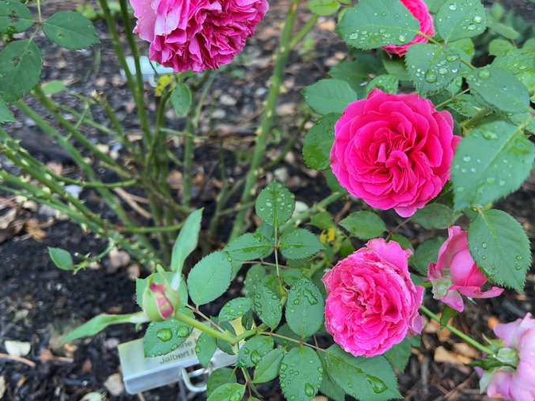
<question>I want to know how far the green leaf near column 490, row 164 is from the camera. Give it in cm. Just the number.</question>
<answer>31.5</answer>
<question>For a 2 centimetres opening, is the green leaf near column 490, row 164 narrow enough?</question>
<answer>No</answer>
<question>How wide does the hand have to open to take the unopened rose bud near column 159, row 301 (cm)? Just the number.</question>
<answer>2.0</answer>
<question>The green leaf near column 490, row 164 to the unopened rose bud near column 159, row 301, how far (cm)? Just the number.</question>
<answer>19.0</answer>
